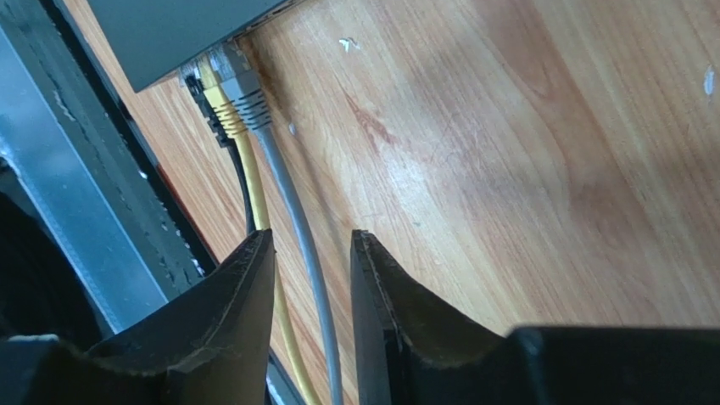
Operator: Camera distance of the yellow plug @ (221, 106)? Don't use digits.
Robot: Eight inches
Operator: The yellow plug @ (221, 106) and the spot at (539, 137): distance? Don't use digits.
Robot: Five inches
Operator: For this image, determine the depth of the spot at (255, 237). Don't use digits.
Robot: Five inches
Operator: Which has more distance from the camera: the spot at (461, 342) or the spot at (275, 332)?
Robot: The spot at (275, 332)
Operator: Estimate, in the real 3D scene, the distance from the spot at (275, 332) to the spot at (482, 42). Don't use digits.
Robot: Ten inches
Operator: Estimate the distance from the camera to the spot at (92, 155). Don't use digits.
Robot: Seventeen inches
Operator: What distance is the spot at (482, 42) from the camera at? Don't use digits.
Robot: Five inches
